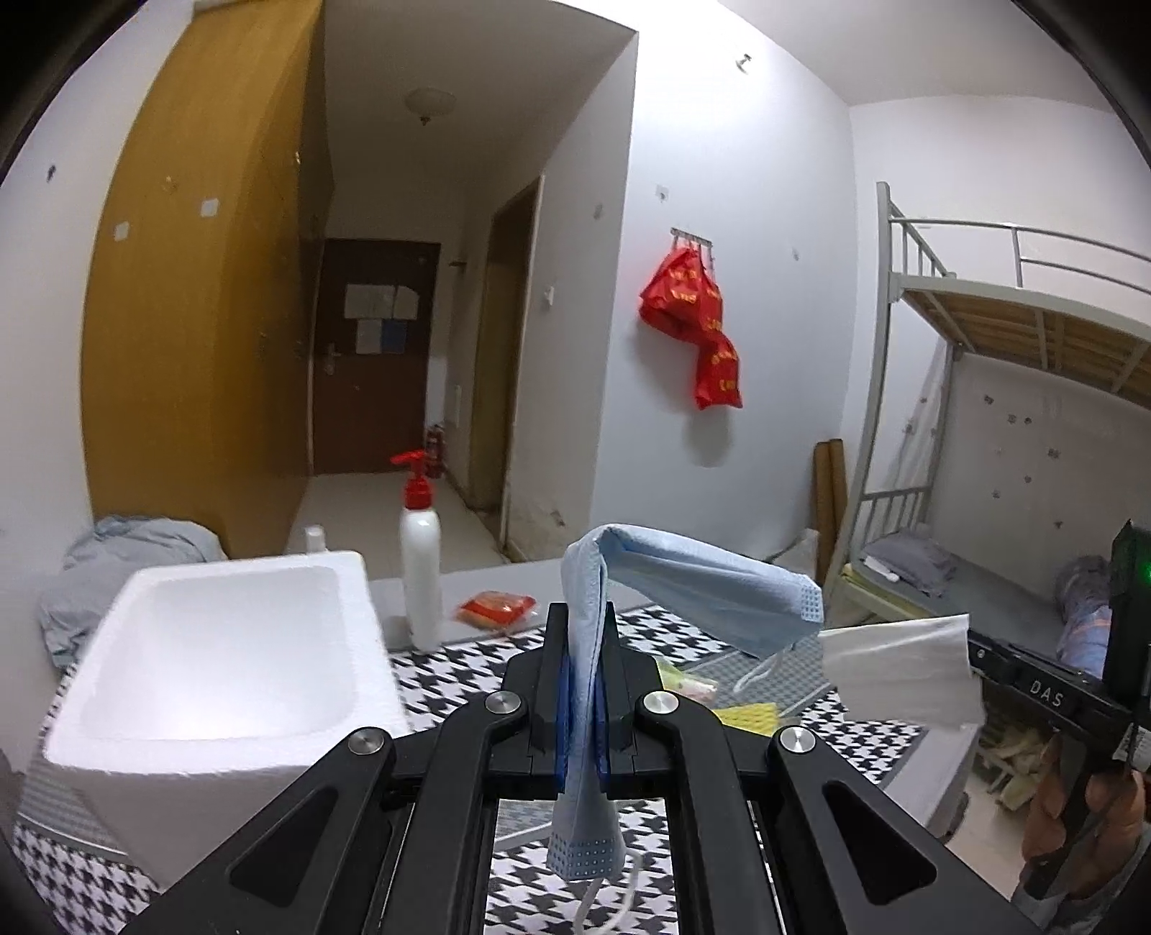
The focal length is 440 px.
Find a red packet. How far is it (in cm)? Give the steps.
Pixel: (497, 610)
Edges: (458, 607), (528, 615)
Span in pixels = sqrt((528 - 458)^2 + (615 - 607)^2) = 70 px
Actual span: about 8.0 cm
Depth = focal length * actual span / span in pixels = 440 * 8.0 / 70 = 50.3 cm
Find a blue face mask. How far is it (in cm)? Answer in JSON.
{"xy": [691, 583], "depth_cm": 11.3}
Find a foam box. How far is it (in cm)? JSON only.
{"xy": [216, 648], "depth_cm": 20.7}
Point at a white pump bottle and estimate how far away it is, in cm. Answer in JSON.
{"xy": [421, 569], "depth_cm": 39.0}
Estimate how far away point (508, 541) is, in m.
2.37
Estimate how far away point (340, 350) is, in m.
3.19
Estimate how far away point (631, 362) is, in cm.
147.0
